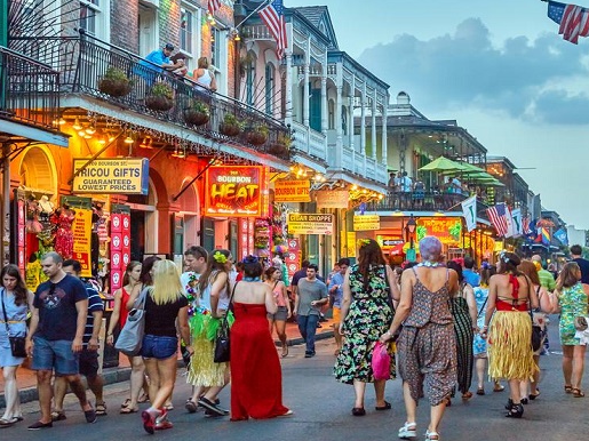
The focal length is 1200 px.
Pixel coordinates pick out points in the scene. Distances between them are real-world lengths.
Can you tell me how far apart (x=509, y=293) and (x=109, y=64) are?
9.82 meters

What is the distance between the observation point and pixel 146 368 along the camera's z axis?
1131 centimetres

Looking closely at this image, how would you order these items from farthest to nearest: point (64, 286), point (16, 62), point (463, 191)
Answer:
1. point (463, 191)
2. point (16, 62)
3. point (64, 286)

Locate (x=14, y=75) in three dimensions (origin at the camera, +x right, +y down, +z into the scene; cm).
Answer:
(-421, -217, 1796)

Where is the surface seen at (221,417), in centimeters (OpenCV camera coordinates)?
(-73, 197, 1198)

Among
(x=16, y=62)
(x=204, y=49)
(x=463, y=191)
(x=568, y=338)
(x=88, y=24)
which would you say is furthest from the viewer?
(x=463, y=191)

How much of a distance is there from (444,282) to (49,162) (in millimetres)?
11663

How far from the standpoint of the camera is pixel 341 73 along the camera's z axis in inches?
1430

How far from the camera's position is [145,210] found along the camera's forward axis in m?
25.5

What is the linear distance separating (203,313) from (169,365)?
120 centimetres

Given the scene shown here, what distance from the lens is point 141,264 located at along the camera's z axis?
13.1m

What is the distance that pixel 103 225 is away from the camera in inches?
876

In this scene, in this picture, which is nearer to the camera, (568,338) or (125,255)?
(568,338)

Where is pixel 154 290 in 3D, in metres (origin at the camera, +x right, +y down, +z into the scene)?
(-1.31, 0.66, 11.20)

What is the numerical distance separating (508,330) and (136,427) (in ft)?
12.9

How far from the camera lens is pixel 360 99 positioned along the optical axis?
132ft

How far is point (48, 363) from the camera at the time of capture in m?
11.2

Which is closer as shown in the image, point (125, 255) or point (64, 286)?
point (64, 286)

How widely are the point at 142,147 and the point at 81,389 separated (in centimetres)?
1267

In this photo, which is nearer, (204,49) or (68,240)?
(68,240)

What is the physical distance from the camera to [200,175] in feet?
87.3

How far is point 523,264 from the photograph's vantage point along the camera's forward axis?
1338 cm

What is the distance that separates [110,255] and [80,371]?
10.8 metres
